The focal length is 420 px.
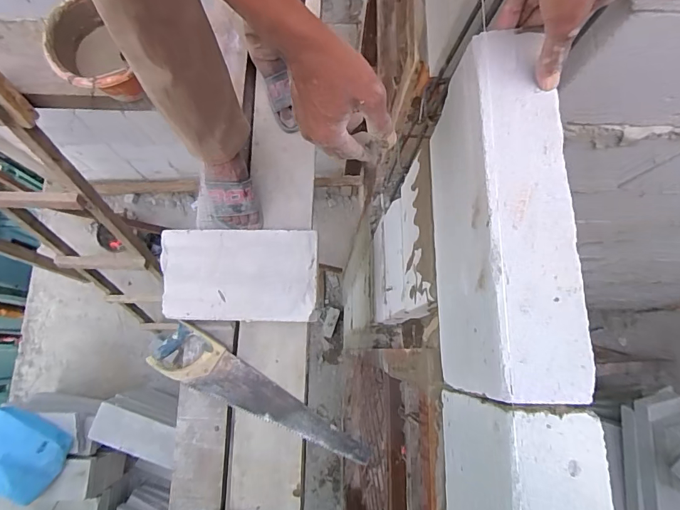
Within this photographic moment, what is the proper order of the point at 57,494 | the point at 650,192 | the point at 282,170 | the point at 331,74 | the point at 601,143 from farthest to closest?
1. the point at 57,494
2. the point at 282,170
3. the point at 650,192
4. the point at 601,143
5. the point at 331,74

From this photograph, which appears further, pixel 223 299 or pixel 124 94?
pixel 124 94

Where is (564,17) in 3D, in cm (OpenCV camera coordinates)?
(17.4, -18.5, 33.1)

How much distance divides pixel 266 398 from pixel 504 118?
30.59 inches

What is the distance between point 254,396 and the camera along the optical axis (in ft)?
3.056

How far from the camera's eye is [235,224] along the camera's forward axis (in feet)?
3.149

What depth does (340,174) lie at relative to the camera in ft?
9.407

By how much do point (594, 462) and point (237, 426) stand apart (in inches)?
29.83

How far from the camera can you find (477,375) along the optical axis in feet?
1.305

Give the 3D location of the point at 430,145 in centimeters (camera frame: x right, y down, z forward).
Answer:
(12.6, -15.5, 59.5)

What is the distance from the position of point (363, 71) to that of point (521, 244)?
8.21 inches

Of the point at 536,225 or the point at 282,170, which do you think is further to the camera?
the point at 282,170

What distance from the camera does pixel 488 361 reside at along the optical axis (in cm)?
37.2

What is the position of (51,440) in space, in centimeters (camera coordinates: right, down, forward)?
(-152.7, 98.0, 212.3)

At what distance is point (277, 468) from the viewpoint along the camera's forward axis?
90.5 cm

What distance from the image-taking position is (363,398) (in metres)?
2.501

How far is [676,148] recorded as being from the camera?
66.1 cm

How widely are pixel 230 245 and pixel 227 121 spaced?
266 millimetres

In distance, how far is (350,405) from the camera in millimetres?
2537

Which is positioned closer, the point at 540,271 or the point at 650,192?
the point at 540,271

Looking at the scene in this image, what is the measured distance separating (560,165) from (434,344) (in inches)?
10.42

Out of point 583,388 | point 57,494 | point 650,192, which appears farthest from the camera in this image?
point 57,494

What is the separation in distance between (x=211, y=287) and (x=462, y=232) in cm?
61.6
